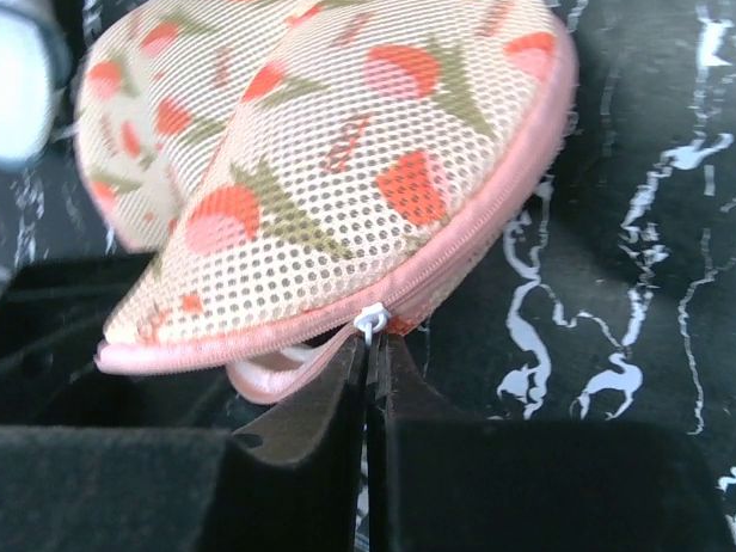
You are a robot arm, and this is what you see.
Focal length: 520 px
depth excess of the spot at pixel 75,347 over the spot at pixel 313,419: 9.6 cm
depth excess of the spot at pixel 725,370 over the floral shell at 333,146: 3.4 cm
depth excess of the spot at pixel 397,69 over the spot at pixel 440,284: 2.9 cm
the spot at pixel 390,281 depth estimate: 14.6 cm
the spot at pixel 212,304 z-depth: 15.2 cm
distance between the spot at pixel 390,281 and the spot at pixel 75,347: 11.1 cm
